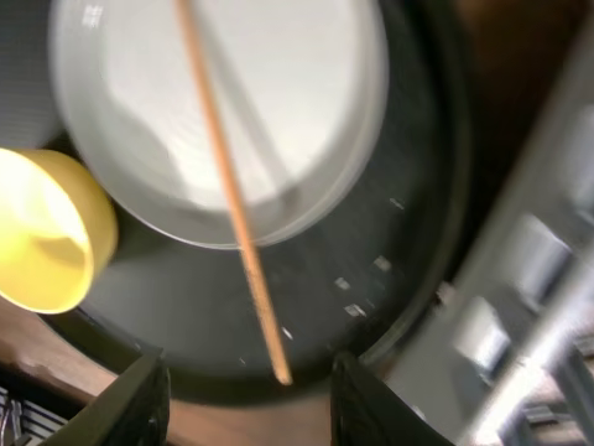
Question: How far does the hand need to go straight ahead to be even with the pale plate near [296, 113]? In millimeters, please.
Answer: Around 152 mm.

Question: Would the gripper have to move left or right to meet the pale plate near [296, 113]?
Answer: Right.

